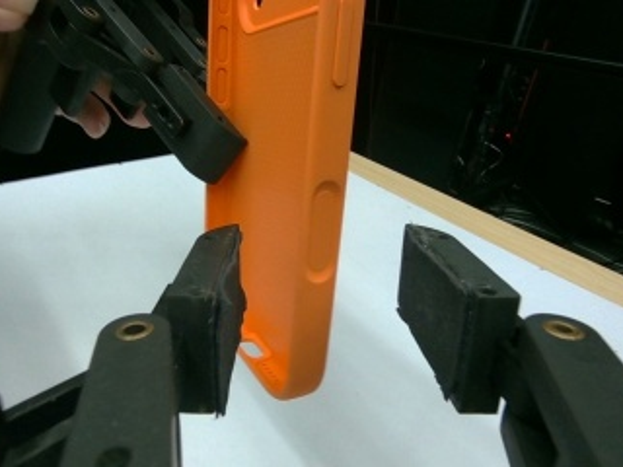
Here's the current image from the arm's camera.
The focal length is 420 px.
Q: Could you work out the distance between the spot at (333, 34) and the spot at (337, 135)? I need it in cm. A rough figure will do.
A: 2
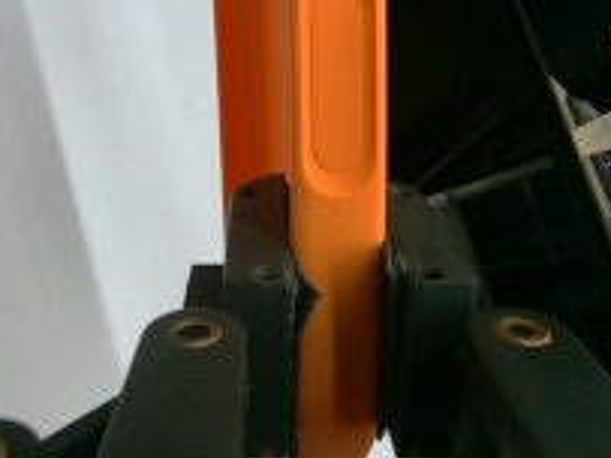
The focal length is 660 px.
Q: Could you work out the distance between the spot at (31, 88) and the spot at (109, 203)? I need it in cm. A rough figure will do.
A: 5
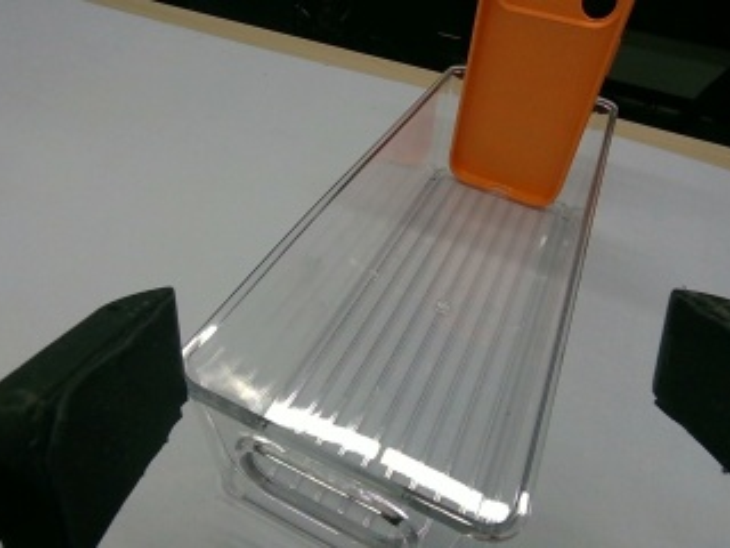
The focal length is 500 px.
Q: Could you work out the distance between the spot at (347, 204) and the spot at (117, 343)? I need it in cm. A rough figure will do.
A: 15
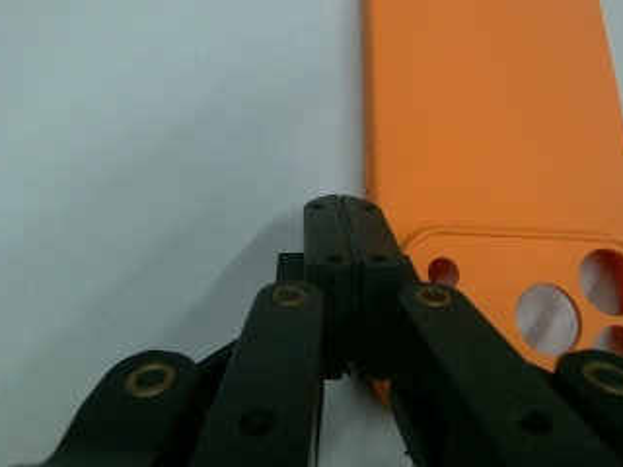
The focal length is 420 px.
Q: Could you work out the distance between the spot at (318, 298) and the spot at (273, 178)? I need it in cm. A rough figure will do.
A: 6
